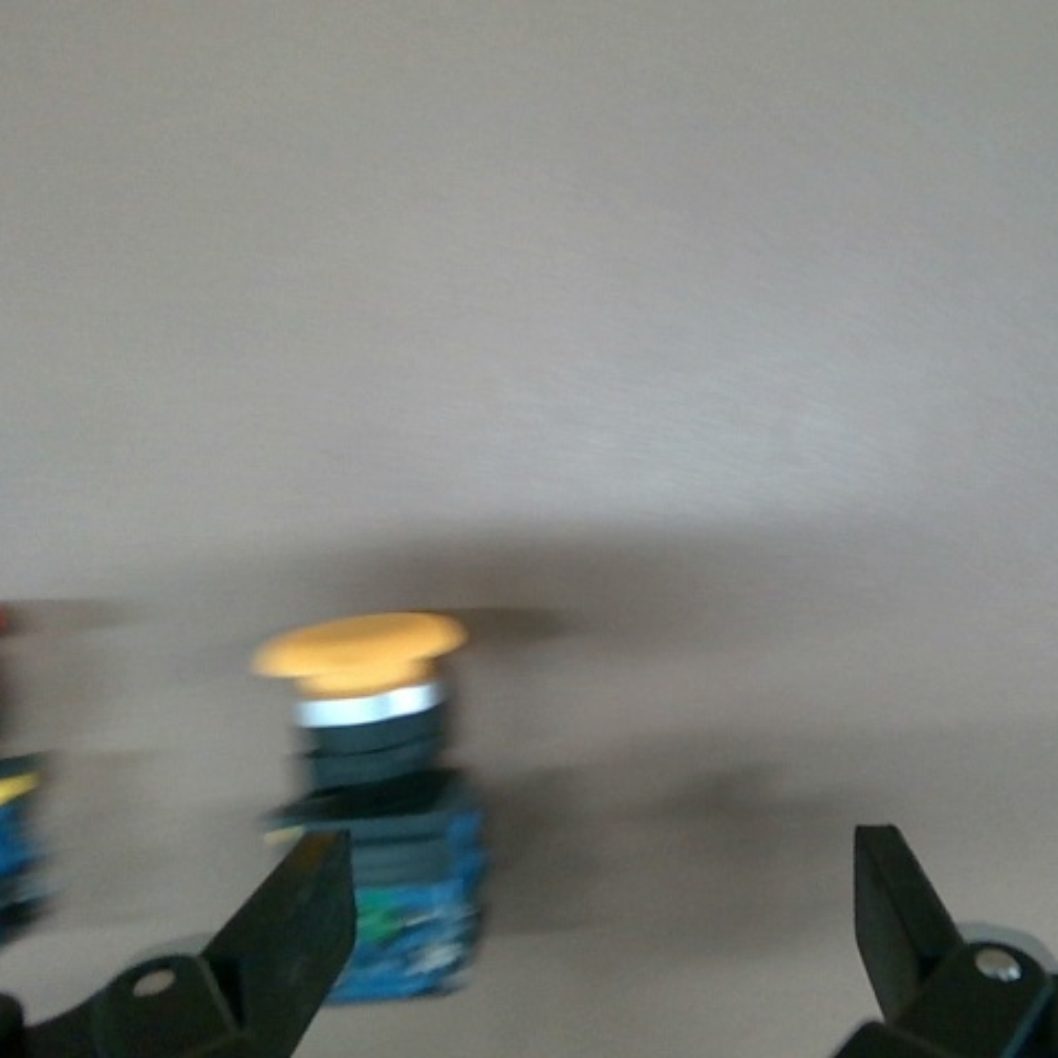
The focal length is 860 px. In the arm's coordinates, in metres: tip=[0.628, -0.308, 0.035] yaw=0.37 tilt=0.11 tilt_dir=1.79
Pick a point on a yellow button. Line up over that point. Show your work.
Yellow button: at (378, 651)
Going straight down, the gripper lands at: (610, 776)
Error right in the image ≈ -0.047 m
Error up in the image ≈ 0.036 m
Image right, in the arm's axes = (cos(yaw), sin(yaw)) = (cos(0.37), sin(0.37)) = (0.932, 0.362)
Image up, in the arm's axes = (-sin(yaw), cos(yaw)) = (-0.362, 0.932)
Move = error right × image right + error up × image up = -0.047 × (0.932, 0.362) + 0.036 × (-0.362, 0.932) = (-0.057, 0.017) m
Goal = tip + move = (0.628, -0.308) + (-0.057, 0.017) = (0.571, -0.291) m
Length of the move = √((-0.057)² + 0.017²) = 0.059 m
Already lined up (within 0.02 m)? 0.059 ≥ 0.02, so no
